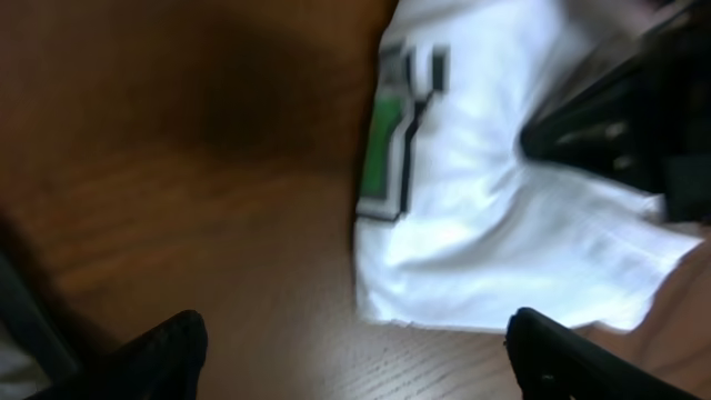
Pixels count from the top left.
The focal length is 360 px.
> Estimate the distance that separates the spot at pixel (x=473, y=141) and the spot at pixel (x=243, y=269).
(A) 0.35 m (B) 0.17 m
B
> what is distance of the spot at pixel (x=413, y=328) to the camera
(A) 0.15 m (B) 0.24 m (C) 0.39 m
B
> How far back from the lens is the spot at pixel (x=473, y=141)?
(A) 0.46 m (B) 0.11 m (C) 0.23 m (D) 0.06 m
C
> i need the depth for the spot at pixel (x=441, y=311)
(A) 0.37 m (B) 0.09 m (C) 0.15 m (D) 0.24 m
D
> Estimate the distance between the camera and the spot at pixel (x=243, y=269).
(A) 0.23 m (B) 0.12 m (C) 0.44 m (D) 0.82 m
A
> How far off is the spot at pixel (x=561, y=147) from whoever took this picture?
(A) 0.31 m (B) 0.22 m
B
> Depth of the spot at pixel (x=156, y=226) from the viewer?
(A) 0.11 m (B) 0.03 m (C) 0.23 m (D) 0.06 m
C
